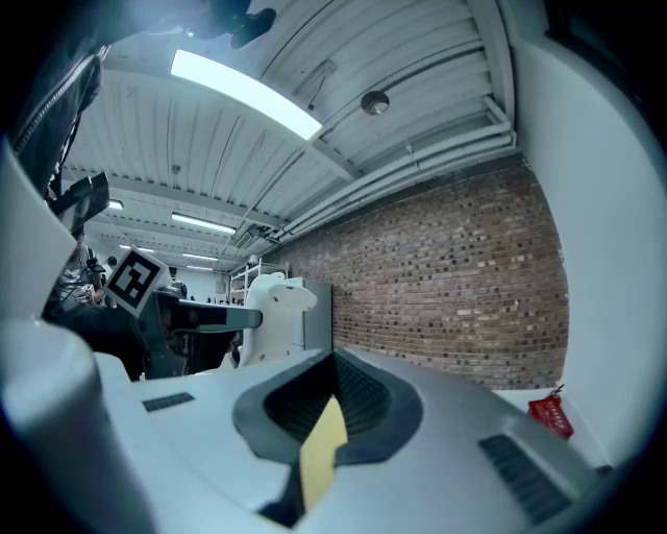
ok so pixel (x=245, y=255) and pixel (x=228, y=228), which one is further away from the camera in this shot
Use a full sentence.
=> Between pixel (x=245, y=255) and pixel (x=228, y=228), the more distant from the lens is pixel (x=245, y=255).
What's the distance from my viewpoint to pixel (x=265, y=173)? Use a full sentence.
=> The distance between the lens and pixel (x=265, y=173) is 1.77 m.
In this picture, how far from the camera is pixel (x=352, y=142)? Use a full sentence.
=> The depth of pixel (x=352, y=142) is 1.41 m.
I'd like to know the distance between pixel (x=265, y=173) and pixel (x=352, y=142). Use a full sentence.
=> The Euclidean distance from pixel (x=265, y=173) to pixel (x=352, y=142) measures 1.16 m.
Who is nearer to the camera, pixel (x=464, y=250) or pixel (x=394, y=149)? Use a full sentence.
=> Between pixel (x=464, y=250) and pixel (x=394, y=149), the lens is nearest to pixel (x=464, y=250).
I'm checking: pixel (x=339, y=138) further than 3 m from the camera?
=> No.
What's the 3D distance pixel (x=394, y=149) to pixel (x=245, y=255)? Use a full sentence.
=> Between pixel (x=394, y=149) and pixel (x=245, y=255), the distance is 4.63 m.
